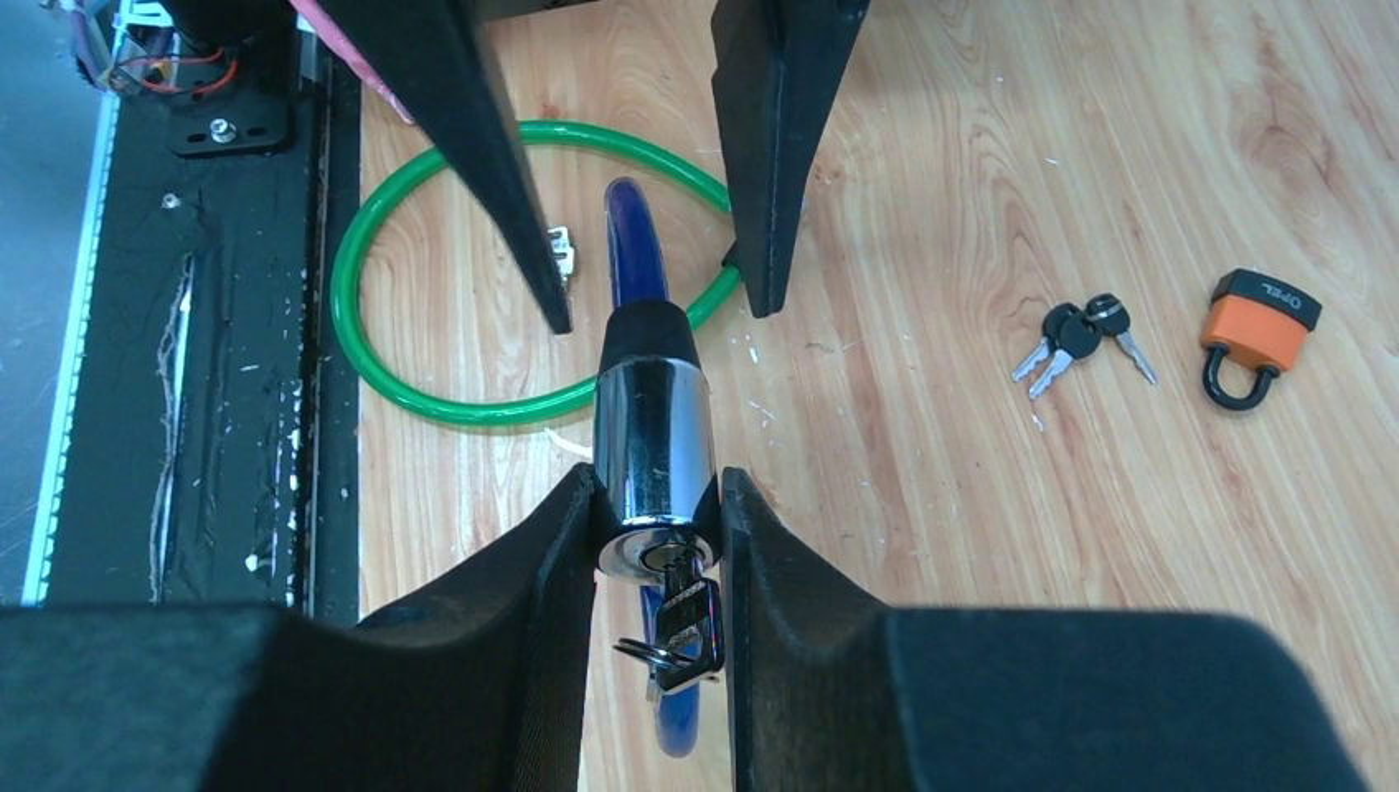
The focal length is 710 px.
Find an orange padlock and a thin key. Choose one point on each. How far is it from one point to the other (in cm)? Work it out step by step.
Orange padlock: pixel (1266, 314), depth ≈ 36.5 cm
Thin key: pixel (1081, 337), depth ≈ 37.3 cm
Gap across the image ≈ 9.3 cm
Depth gap = 37.3 − 36.5 = 0.8 cm
Total distance = √(gap across the image² + depth gap²) = √(9.3² + 0.8²) = 9.3 cm
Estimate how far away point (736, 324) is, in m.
0.388
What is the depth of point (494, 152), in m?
0.136
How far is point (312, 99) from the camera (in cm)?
43.7
